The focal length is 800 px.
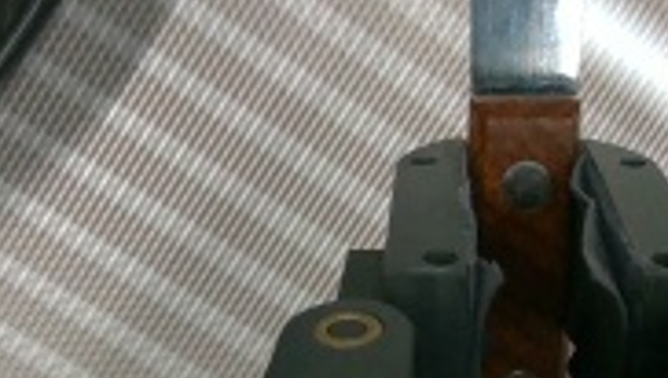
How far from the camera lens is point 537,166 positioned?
0.317 ft

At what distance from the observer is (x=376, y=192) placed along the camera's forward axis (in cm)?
16.8

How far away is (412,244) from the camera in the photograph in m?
0.084

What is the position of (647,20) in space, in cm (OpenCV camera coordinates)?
(6.5, -3.5, 16.0)

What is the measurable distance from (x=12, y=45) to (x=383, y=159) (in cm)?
7.0

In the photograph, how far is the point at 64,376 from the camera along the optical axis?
0.176 metres

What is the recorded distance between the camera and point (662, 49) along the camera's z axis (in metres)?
0.160

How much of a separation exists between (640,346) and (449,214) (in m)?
0.025

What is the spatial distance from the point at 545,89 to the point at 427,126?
0.068 meters

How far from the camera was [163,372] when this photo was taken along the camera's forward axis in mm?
174

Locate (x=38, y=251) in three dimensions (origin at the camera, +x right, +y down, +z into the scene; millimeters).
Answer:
(-59, 13, 173)

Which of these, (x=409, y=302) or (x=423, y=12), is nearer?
(x=409, y=302)

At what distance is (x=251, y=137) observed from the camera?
6.62 inches

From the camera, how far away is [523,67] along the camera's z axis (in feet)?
0.322

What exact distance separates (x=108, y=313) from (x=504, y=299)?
0.103 meters

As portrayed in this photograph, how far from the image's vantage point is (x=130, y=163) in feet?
0.559

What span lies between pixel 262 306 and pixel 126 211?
33 mm

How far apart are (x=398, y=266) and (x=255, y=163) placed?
0.092 metres

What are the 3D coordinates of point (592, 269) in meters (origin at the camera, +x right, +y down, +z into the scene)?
(0.028, 0.009, 0.084)
